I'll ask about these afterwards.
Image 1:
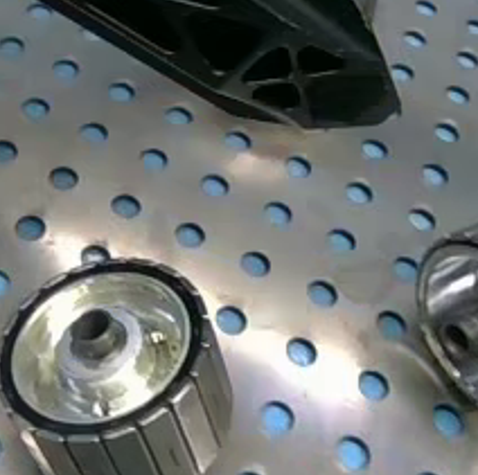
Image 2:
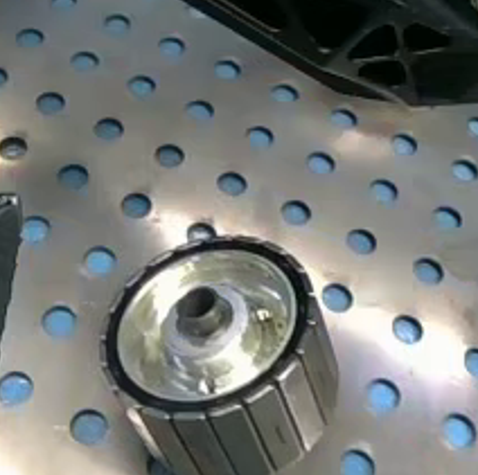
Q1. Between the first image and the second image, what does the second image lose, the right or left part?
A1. right

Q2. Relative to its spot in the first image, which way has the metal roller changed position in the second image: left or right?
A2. right

